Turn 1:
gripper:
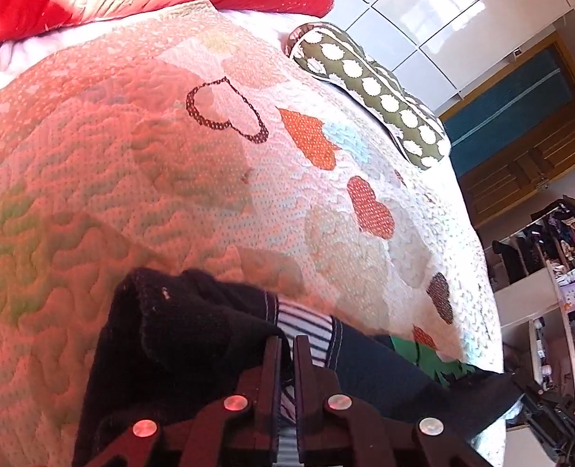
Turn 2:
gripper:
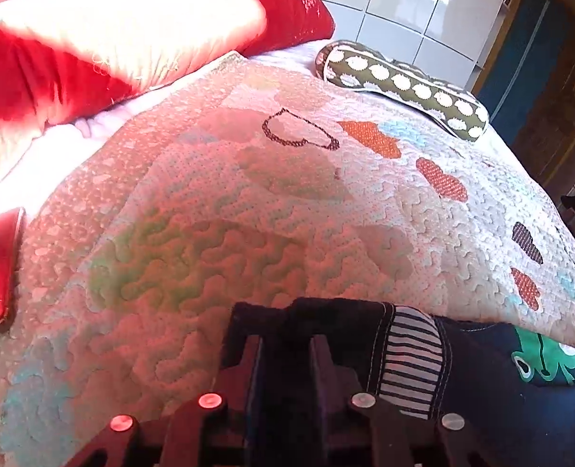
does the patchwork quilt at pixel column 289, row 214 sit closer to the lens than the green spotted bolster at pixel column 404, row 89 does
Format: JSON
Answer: {"value": true}
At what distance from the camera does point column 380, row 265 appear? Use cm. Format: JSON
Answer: {"value_cm": 23.3}
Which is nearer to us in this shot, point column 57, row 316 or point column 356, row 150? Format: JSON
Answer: {"value": "point column 57, row 316"}
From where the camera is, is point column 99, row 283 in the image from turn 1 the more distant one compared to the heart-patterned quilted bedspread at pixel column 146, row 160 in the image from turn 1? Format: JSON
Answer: {"value": false}
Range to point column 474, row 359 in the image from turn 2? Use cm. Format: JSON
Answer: {"value_cm": 15.4}
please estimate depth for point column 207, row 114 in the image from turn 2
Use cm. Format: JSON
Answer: {"value_cm": 35.8}
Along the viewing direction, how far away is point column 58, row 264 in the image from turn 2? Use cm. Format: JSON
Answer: {"value_cm": 16.4}
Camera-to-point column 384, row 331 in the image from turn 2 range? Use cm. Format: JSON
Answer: {"value_cm": 15.0}
